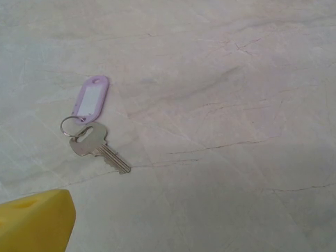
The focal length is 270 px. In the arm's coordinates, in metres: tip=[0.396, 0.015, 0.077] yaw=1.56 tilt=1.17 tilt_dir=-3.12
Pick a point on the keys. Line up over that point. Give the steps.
Keys: pixel (96, 143)
Where the gripper would land: (218, 247)
Gap right in the picture ≈ -0.082 m
Gap up in the picture ≈ 0.066 m
Picture right, in the arm's axes = (cos(yaw), sin(yaw)) = (cos(1.56), sin(1.56)) = (0.011, 1.000)
Picture up, in the arm's axes = (-sin(yaw), cos(yaw)) = (-1.000, 0.011)
Move = gap right * picture right + gap up * picture up = -0.082 * (0.011, 1.000) + 0.066 * (-1.000, 0.011) = (-0.067, -0.081) m
Target = tip + move = (0.396, 0.015) + (-0.067, -0.081) = (0.329, -0.066) m
Length of the move = sqrt((-0.067)^2 + (-0.081)^2) = 0.105 m
Lined up before moving (within 0.02 m)? 0.105 >= 0.02, so no
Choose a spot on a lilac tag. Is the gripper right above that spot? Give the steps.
Lilac tag: pixel (91, 98)
Where the gripper would land: (218, 247)
Gap right in the picture ≈ -0.096 m
Gap up in the picture ≈ 0.107 m
Picture right, in the arm's axes = (cos(yaw), sin(yaw)) = (cos(1.56), sin(1.56)) = (0.011, 1.000)
Picture up, in the arm's axes = (-sin(yaw), cos(yaw)) = (-1.000, 0.011)
Move = gap right * picture right + gap up * picture up = -0.096 * (0.011, 1.000) + 0.107 * (-1.000, 0.011) = (-0.108, -0.095) m
Target = tip + move = (0.396, 0.015) + (-0.108, -0.095) = (0.288, -0.080) m
Length of the move = sqrt((-0.108)^2 + (-0.095)^2) = 0.144 m
Lined up (within 0.02 m)? 0.144 >= 0.02, so no
